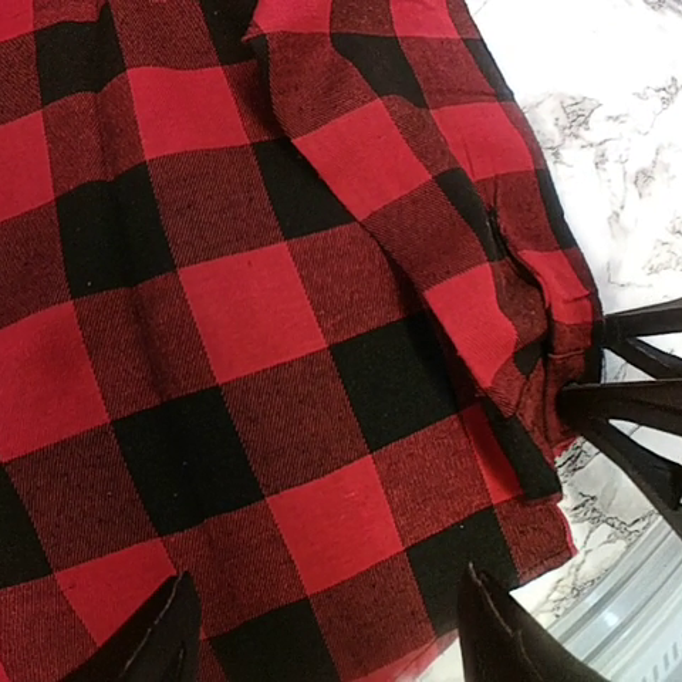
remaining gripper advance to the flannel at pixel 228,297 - 0.083 m.
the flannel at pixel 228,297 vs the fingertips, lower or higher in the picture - Higher.
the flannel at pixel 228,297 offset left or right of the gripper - 0.032 m to the left.
